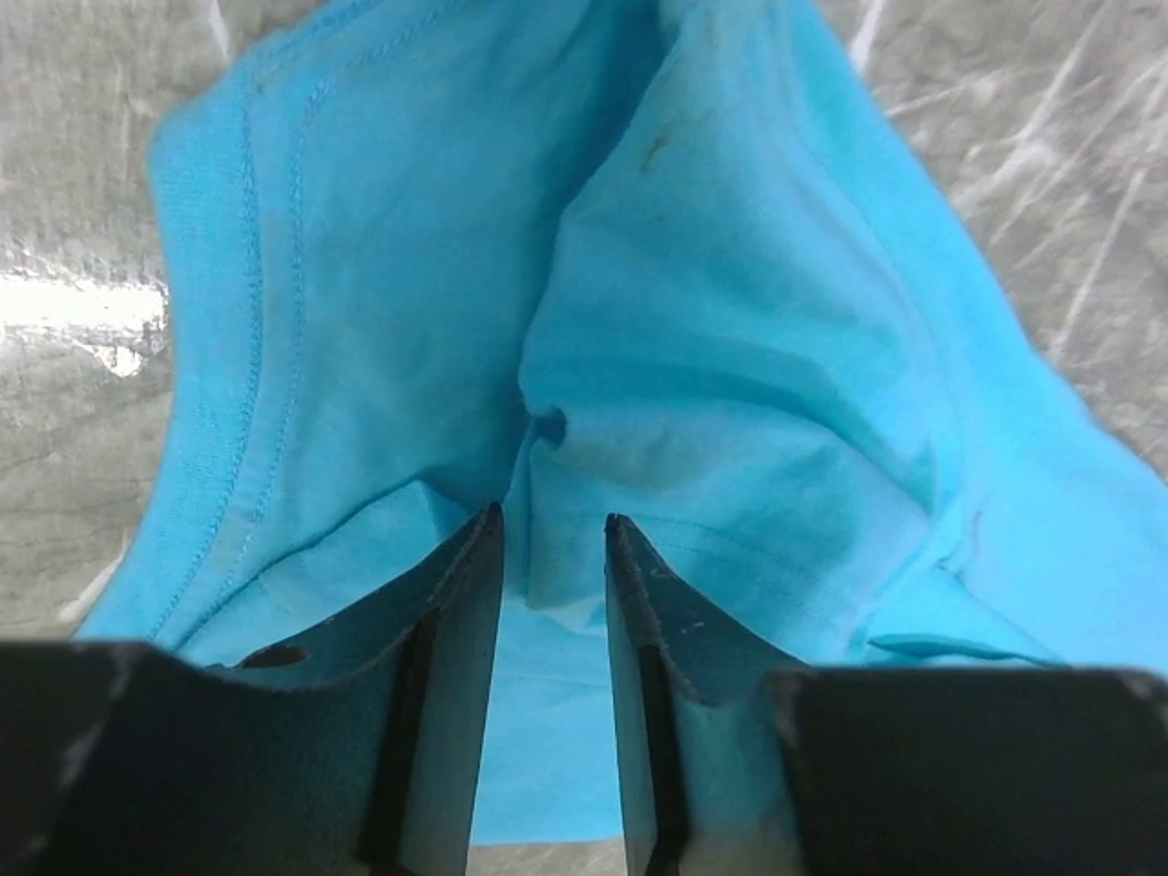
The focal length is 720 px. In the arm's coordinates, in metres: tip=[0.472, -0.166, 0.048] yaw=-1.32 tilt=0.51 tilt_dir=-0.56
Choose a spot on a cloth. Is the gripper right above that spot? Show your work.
Cloth: pixel (581, 260)
Going straight down, the gripper lands at: (514, 460)
Gap right in the image ≈ 0.017 m
Gap up in the image ≈ 0.047 m
Image right, in the arm's axes = (cos(yaw), sin(yaw)) = (cos(-1.32), sin(-1.32)) = (0.248, -0.969)
Image up, in the arm's axes = (-sin(yaw), cos(yaw)) = (0.969, 0.248)
Move = gap right · image right + gap up · image up = 0.017 · (0.248, -0.969) + 0.047 · (0.969, 0.248) = (0.050, -0.005) m
Goal = tip + move = (0.472, -0.166) + (0.050, -0.005) = (0.522, -0.171) m
Distance to move = √(0.050² + (-0.005)²) = 0.050 m
Lined up (within 0.02 m)? 0.050 ≥ 0.02, so no
